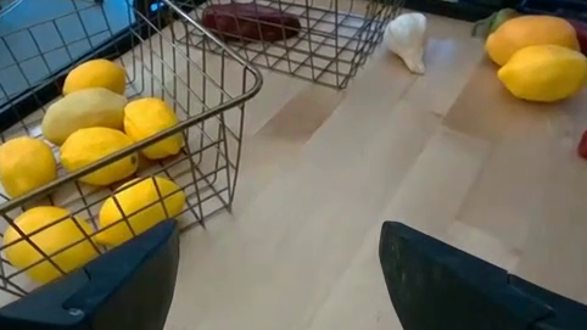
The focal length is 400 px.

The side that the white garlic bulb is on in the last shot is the right.
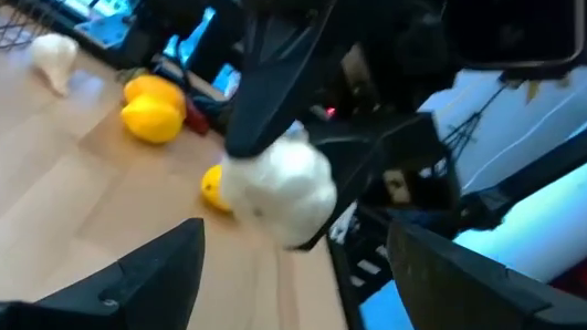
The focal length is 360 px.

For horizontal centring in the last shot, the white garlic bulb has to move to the right.
